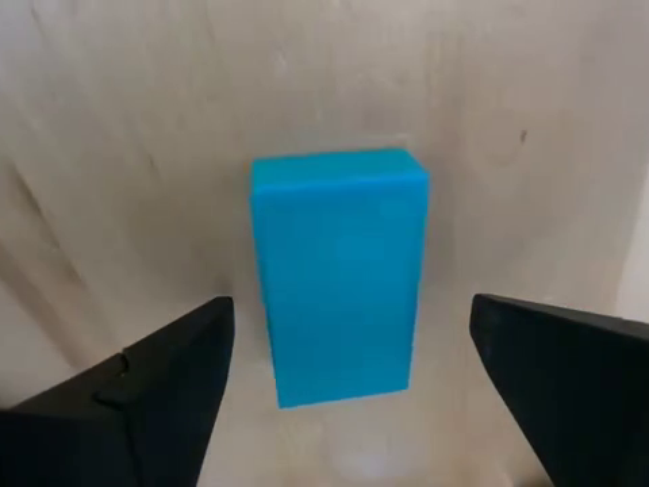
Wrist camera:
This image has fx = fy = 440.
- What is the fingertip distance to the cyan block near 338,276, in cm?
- 2.1 centimeters
